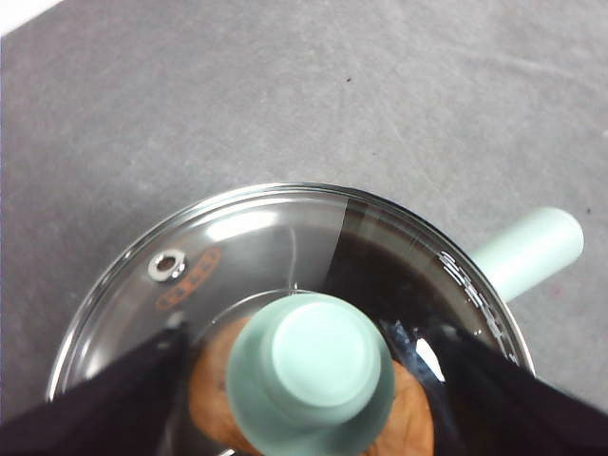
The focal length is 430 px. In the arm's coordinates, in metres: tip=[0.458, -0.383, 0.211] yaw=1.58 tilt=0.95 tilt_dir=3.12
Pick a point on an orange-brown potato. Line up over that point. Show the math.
Orange-brown potato: at (408, 418)
Where the gripper would land: (314, 332)
Error right in the picture: about 0.034 m
Error up in the picture: about -0.015 m
Picture right, in the arm's axes = (cos(yaw), sin(yaw)) = (cos(1.58), sin(1.58)) = (-0.009, 1.000)
Picture up, in the arm's axes = (-sin(yaw), cos(yaw)) = (-1.000, -0.009)
Move = error right * picture right + error up * picture up = 0.034 * (-0.009, 1.000) + (-0.015) * (-1.000, -0.009) = (0.015, 0.034) m
New position = tip + move = (0.458, -0.383) + (0.015, 0.034) = (0.473, -0.349) m
Length of the move = sqrt(0.015^2 + 0.034^2) = 0.037 m
Lined up to begin with (within 0.02 m)? 0.037 >= 0.02, so no
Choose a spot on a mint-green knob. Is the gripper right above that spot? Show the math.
Mint-green knob: at (319, 357)
Where the gripper would land: (314, 332)
Error right in the picture: about 0.001 m
Error up in the picture: about -0.011 m
Picture right, in the arm's axes = (cos(yaw), sin(yaw)) = (cos(1.58), sin(1.58)) = (-0.009, 1.000)
Picture up, in the arm's axes = (-sin(yaw), cos(yaw)) = (-1.000, -0.009)
Move = error right * picture right + error up * picture up = 0.001 * (-0.009, 1.000) + (-0.011) * (-1.000, -0.009) = (0.011, 0.001) m
New position = tip + move = (0.458, -0.383) + (0.011, 0.001) = (0.469, -0.382) m
Length of the move = sqrt(0.011^2 + 0.001^2) = 0.011 m
Lined up (within 0.02 m)? 0.011 < 0.02, so yes
